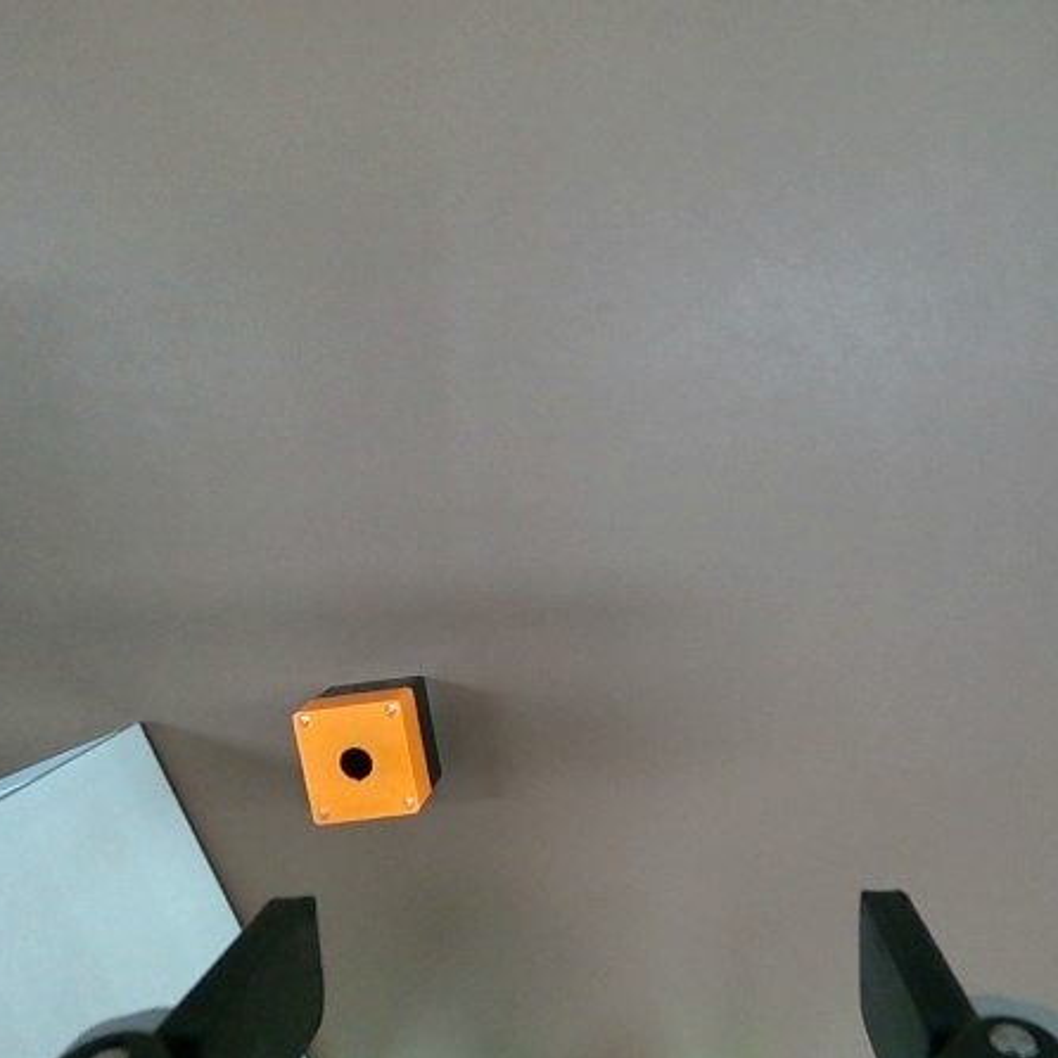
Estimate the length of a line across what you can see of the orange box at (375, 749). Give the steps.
True size ≈ 8.4 cm
Edges: (302, 763), (433, 739)
Apparent size = sqrt((433 - 302)^2 + (763 - 739)^2) = 133 px
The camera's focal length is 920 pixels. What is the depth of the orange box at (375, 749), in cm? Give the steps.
Depth = focal length * true size / apparent size = 920 * 8.4 / 133 = 58.1 cm
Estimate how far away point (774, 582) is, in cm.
62.4
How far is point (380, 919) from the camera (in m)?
0.671
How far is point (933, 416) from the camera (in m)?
0.603
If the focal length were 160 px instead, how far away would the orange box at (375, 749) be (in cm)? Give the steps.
Depth = focal length * true size / apparent size = 160 * 8.4 / 133 = 10.1 cm
